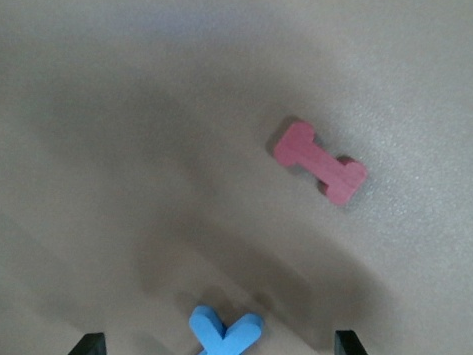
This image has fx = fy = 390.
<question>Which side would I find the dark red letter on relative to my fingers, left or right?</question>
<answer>right</answer>
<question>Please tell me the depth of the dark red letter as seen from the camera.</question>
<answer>approximately 13.8 cm</answer>
